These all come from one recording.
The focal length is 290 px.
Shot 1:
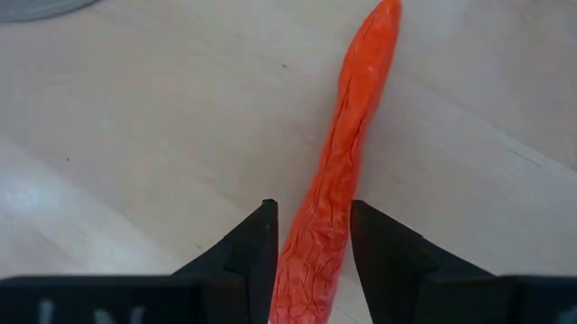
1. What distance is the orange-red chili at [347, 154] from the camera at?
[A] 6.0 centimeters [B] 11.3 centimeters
B
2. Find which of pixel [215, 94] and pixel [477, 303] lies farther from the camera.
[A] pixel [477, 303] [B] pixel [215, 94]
B
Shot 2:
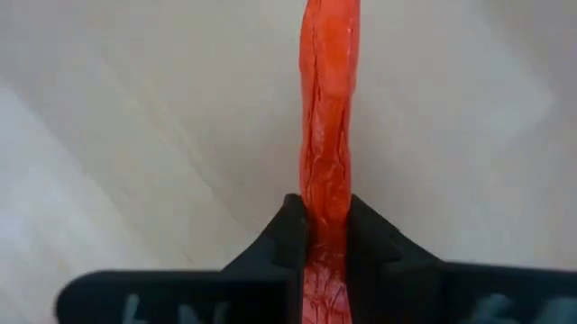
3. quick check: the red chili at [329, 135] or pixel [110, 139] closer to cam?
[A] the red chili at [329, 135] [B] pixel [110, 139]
A
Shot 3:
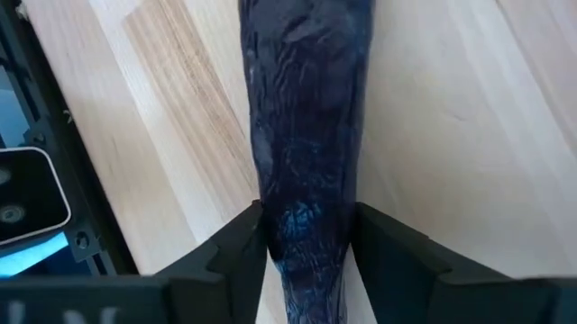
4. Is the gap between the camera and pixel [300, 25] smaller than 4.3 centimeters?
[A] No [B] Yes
A
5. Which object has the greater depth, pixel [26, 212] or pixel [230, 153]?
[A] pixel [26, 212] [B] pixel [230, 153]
A
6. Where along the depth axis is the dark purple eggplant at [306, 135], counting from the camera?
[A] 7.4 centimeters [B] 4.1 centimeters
A
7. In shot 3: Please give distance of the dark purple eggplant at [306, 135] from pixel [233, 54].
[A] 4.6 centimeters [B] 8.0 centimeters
A
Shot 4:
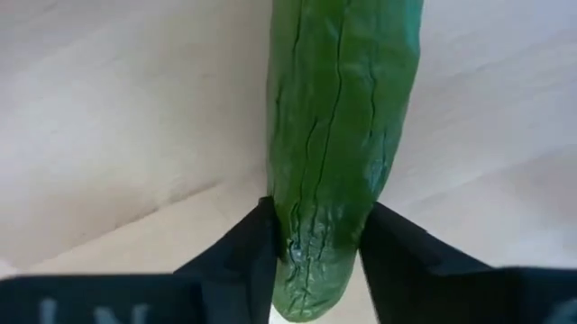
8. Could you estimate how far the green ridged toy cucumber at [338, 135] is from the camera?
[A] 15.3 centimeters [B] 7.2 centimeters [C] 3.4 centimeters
B
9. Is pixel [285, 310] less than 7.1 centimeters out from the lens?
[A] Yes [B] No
B
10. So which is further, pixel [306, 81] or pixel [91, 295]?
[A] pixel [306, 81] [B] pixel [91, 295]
A
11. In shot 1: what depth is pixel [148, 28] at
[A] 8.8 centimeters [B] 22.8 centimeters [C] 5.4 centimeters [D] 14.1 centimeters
D
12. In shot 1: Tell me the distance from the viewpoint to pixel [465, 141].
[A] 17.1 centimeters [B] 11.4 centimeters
B
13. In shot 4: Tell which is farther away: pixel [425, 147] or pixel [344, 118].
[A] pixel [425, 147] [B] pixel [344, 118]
A
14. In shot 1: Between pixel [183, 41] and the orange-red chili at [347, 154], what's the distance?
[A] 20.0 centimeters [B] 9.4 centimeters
B
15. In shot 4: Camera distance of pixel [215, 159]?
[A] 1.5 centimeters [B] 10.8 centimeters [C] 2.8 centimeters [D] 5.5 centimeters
B
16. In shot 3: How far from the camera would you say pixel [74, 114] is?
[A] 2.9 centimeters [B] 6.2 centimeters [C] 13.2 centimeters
C
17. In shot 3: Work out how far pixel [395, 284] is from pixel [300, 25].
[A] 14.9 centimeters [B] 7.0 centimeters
B
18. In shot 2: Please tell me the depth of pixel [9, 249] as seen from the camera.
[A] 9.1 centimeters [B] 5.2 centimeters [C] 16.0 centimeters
C
